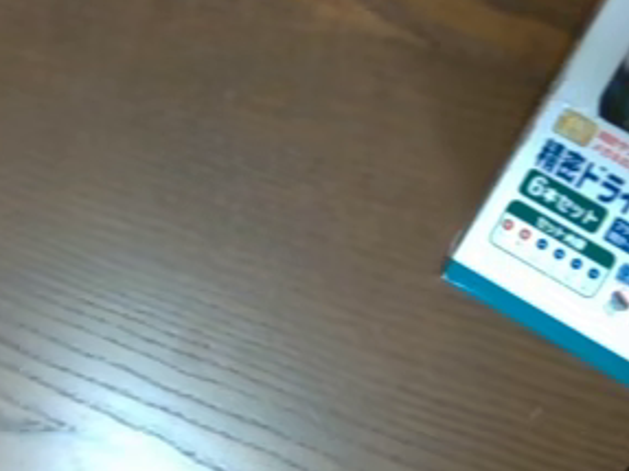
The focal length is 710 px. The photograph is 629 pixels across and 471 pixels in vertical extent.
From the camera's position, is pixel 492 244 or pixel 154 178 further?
pixel 154 178

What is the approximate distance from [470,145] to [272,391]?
0.377ft

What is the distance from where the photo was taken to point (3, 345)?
27.2cm

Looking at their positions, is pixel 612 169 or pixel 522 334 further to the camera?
pixel 522 334

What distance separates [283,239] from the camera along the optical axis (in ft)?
0.86

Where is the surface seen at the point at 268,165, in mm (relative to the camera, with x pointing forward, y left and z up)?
(262, 17, 26)

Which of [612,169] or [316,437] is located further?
[316,437]

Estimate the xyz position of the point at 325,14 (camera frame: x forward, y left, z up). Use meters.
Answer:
(0.259, -0.004, 0.079)

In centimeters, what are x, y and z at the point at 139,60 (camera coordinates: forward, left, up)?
(26.5, 6.5, 6.5)

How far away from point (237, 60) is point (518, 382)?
6.11 inches

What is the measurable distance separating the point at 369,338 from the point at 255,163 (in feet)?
0.25

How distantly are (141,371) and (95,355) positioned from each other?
19 millimetres

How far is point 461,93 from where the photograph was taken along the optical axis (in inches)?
10.08

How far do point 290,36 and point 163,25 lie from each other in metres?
0.05

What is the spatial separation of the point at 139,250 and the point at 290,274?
0.06 m

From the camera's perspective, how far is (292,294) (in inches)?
10.34

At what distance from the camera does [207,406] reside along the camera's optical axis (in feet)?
0.87

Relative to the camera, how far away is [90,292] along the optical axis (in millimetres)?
268

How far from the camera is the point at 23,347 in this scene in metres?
0.27

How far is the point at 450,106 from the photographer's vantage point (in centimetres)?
25.7

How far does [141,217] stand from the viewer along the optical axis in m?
0.27
